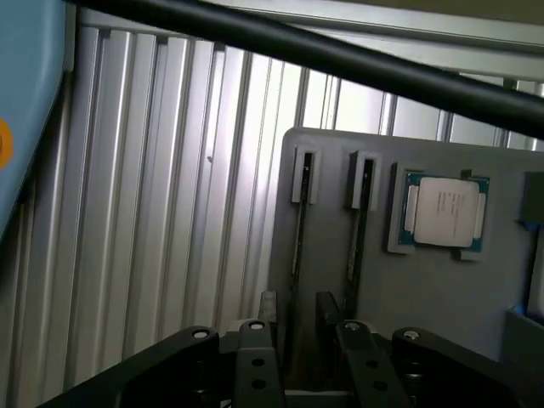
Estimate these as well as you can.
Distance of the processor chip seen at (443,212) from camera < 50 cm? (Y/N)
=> Y
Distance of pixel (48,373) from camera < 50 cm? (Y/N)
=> Y
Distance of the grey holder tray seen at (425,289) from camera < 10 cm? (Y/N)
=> N
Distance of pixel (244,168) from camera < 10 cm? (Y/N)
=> N
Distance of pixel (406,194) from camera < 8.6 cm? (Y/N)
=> N
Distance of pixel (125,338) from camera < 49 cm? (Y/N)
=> Y
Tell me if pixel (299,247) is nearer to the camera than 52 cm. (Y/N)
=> Y
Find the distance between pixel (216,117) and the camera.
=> In camera coordinates, pixel (216,117) has a depth of 23.2 cm.
